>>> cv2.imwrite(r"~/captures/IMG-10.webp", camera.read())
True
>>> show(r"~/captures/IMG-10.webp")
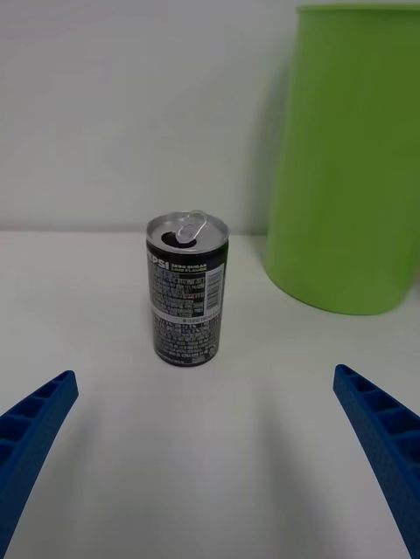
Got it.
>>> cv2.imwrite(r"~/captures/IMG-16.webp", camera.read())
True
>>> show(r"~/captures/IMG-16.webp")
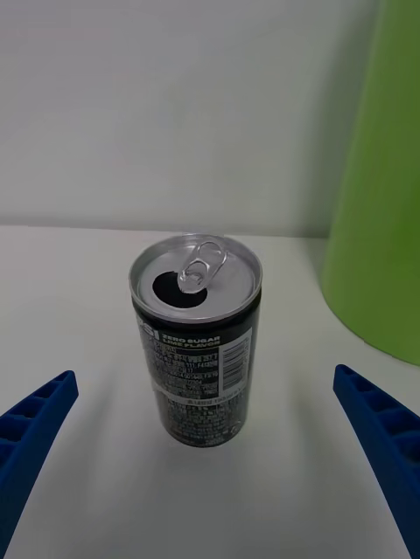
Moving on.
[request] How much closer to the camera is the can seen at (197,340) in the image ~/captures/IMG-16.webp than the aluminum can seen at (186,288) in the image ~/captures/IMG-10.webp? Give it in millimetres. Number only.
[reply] 88
